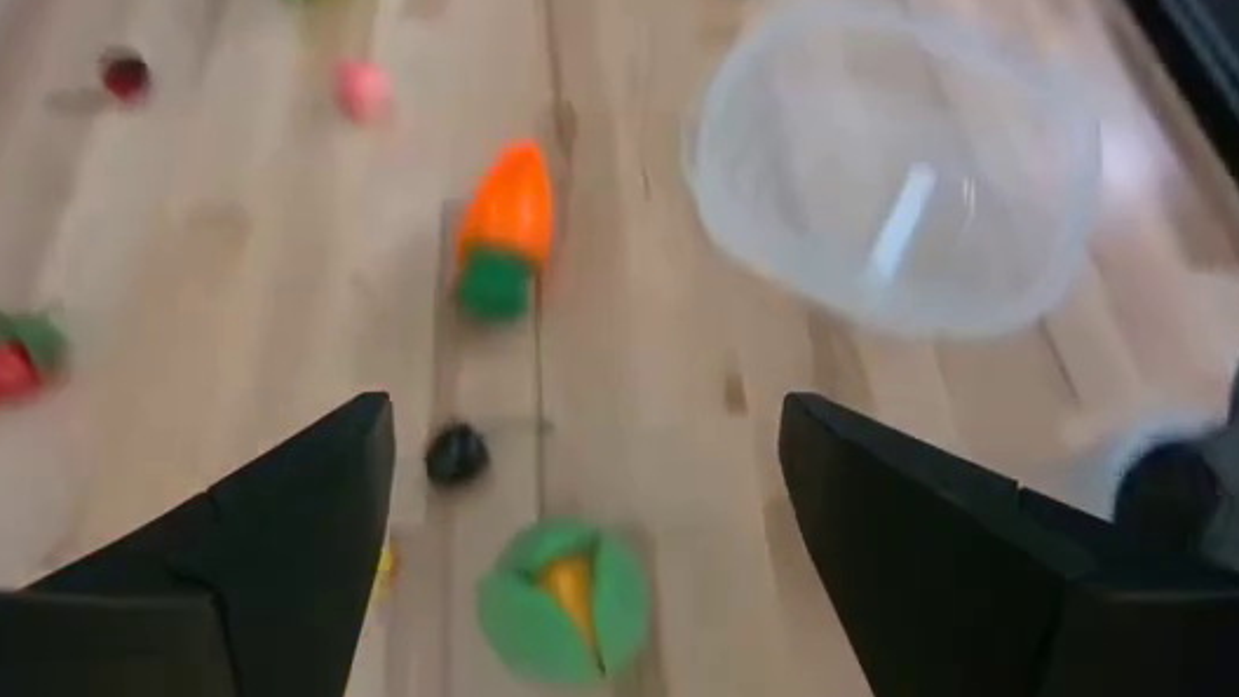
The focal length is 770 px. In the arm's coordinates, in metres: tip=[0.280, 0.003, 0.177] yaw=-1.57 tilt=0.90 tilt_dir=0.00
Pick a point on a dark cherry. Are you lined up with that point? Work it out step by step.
Dark cherry: at (458, 461)
Going straight down, the gripper lands at: (557, 625)
Offset right in the picture ≈ -0.037 m
Offset up in the picture ≈ 0.054 m
Picture right, in the arm's axes = (cos(yaw), sin(yaw)) = (cos(-1.57), sin(-1.57)) = (0.001, -1.000)
Picture up, in the arm's axes = (-sin(yaw), cos(yaw)) = (1.000, 0.001)
Move = offset right × picture right + offset up × picture up = -0.037 × (0.001, -1.000) + 0.054 × (1.000, 0.001) = (0.054, 0.037) m
Target = tip + move = (0.280, 0.003) + (0.054, 0.037) = (0.334, 0.040) m
Distance to move = √(0.054² + 0.037²) = 0.065 m
Lined up (within 0.02 m)? 0.065 ≥ 0.02, so no
